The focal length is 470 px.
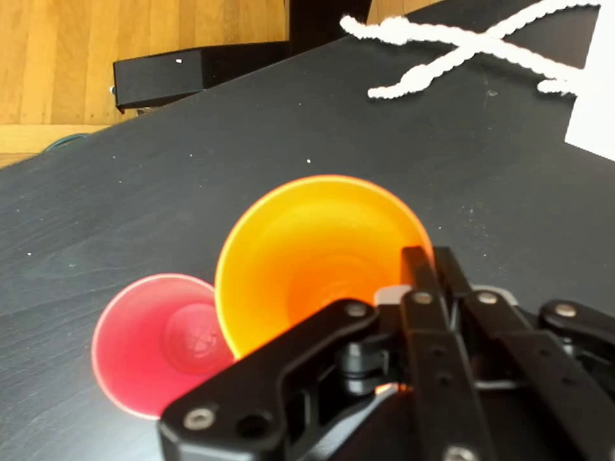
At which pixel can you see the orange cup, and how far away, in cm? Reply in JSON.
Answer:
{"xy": [311, 220], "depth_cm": 19.5}

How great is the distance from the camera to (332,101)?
1.245 ft

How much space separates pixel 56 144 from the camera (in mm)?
823

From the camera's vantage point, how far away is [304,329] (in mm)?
112

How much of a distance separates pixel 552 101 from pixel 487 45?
0.241 feet

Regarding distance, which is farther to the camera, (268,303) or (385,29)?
(385,29)

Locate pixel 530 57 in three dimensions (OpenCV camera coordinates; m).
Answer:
(0.184, -0.143, 0.377)

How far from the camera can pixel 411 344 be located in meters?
0.098

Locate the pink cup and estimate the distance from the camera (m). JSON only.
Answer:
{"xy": [141, 346], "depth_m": 0.302}

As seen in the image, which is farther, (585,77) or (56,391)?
(585,77)

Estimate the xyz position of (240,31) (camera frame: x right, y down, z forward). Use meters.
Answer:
(-0.123, -0.371, 0.884)

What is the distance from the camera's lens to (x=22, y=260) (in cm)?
34.7

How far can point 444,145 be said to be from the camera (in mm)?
375

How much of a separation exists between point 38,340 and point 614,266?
1.420ft

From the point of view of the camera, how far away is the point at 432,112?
38.1cm

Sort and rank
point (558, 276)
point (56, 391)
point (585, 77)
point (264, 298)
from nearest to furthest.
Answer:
point (264, 298), point (56, 391), point (558, 276), point (585, 77)

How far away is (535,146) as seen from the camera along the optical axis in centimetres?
37.8

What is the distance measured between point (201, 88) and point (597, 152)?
540 millimetres

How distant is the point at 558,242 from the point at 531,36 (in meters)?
0.183
